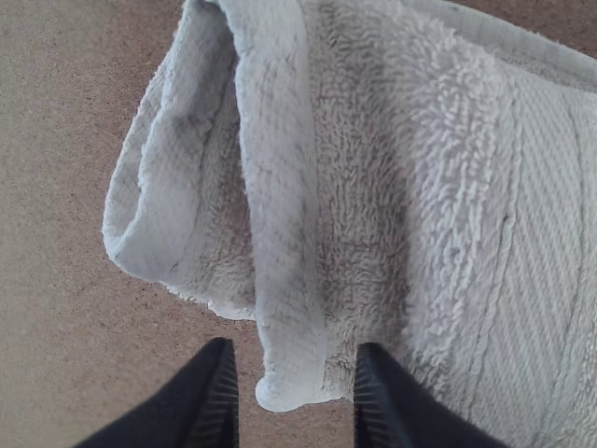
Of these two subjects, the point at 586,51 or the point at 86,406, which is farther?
the point at 86,406

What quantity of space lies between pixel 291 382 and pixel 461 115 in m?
0.068

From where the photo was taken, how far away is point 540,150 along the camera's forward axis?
0.301ft

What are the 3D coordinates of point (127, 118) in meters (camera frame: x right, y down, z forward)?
(-0.064, -0.042, 0.172)

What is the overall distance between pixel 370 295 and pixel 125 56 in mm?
127

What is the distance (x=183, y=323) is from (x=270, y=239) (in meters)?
0.092

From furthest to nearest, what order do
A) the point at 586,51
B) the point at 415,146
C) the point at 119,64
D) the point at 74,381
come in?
the point at 74,381
the point at 119,64
the point at 586,51
the point at 415,146

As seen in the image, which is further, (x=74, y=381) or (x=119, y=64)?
(x=74, y=381)

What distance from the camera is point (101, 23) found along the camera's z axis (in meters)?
0.169

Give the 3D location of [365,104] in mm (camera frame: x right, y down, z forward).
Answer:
(12, -27, 102)

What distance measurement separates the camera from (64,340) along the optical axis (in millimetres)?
200

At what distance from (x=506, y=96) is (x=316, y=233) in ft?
0.161

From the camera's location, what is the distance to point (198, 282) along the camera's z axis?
0.368ft

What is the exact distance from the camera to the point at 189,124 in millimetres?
103

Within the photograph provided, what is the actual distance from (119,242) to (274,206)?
0.033 m

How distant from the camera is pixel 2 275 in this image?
206mm

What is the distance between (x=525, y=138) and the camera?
9.1cm

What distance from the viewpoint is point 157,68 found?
0.544ft

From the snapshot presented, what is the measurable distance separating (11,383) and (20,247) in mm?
82

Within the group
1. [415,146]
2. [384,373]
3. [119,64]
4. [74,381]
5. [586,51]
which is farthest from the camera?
[74,381]

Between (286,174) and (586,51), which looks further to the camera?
(586,51)

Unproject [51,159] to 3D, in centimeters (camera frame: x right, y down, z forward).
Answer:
(-10.4, -3.1, 18.5)

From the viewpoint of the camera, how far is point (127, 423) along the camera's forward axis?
2.20 inches
